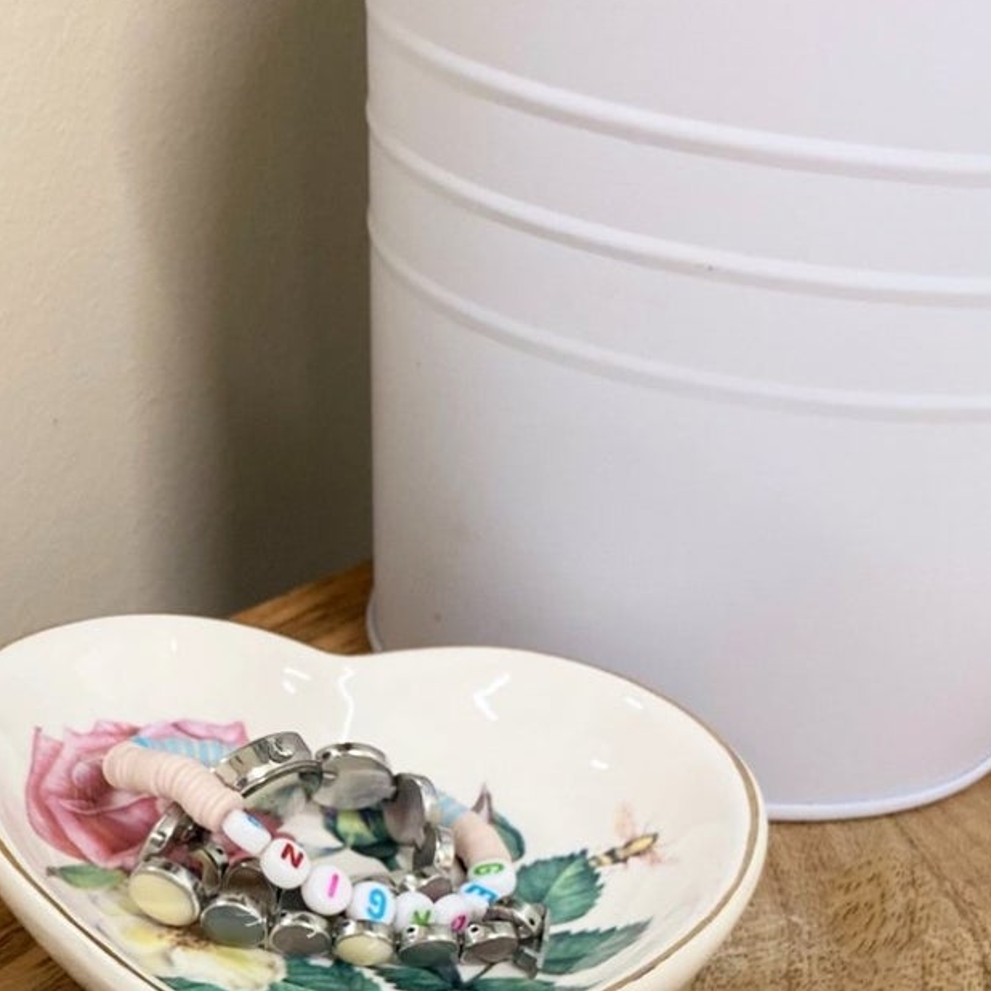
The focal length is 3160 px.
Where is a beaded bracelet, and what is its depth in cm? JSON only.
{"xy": [307, 887], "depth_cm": 46.1}
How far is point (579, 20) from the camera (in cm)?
45.8
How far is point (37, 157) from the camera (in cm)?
56.3
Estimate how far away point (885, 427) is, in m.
0.478
